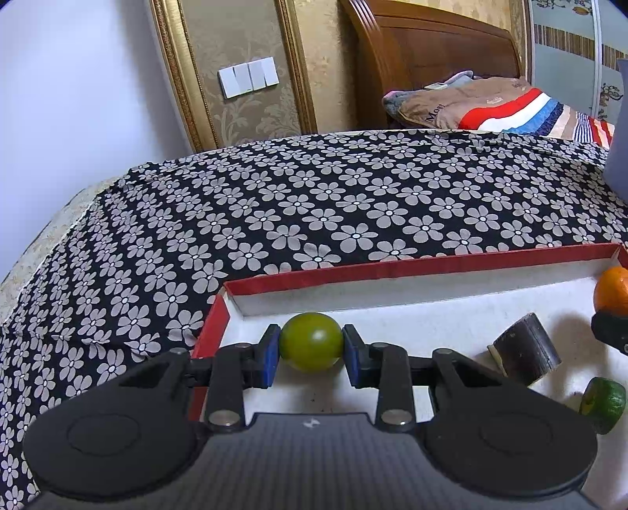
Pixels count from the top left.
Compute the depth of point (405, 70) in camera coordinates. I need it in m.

0.922 meters.

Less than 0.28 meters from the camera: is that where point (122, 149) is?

No

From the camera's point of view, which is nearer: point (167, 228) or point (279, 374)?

It's point (279, 374).

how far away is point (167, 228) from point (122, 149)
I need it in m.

~0.581 meters

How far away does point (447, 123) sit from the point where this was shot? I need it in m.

Its depth is about 0.741 meters.

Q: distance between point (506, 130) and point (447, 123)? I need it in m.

Looks like 0.243 meters.

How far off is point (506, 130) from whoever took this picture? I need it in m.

Its depth is about 0.744 meters.

